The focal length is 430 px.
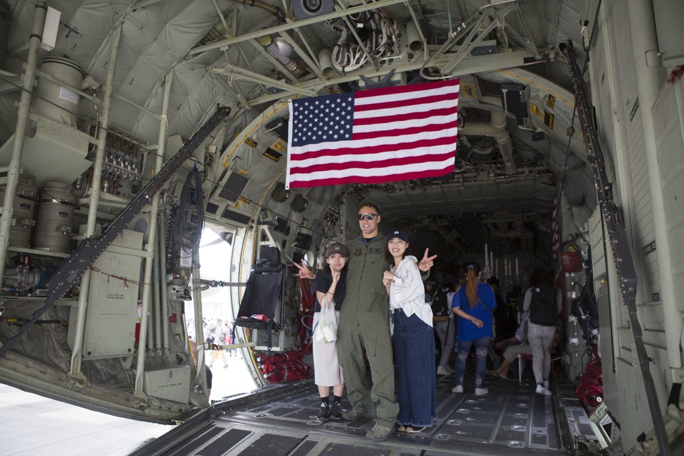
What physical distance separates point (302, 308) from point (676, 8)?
21.1ft

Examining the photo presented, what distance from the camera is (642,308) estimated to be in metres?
2.53

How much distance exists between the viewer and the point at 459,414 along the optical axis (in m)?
4.21

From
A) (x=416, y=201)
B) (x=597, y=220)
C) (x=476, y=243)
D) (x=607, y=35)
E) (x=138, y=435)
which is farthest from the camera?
(x=476, y=243)

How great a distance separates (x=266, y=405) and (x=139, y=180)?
3.04 meters

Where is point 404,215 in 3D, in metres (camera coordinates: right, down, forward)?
(1.64, -0.34, 11.34)

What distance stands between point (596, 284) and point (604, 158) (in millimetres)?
1262

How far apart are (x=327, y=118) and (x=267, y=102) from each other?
1.23m

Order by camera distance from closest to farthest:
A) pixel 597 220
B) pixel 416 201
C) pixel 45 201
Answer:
pixel 597 220 → pixel 45 201 → pixel 416 201

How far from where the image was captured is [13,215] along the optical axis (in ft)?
12.6

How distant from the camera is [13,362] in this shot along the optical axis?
3564 mm

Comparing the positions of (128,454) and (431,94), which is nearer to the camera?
(128,454)

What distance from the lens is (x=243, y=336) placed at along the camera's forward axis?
269 inches

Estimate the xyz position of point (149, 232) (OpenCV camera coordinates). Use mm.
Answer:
(-2227, 47, 5016)

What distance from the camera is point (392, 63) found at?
5.56 metres

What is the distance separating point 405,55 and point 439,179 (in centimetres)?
386

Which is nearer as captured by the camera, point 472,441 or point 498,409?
point 472,441

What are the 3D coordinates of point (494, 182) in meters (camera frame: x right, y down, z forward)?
(3.08, -0.93, 8.77)

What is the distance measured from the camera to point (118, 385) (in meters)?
4.60

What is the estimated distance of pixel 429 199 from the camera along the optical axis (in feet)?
32.8

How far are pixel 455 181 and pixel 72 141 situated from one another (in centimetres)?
682

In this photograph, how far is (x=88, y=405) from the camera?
4.08 m

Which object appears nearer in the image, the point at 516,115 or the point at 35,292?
the point at 35,292
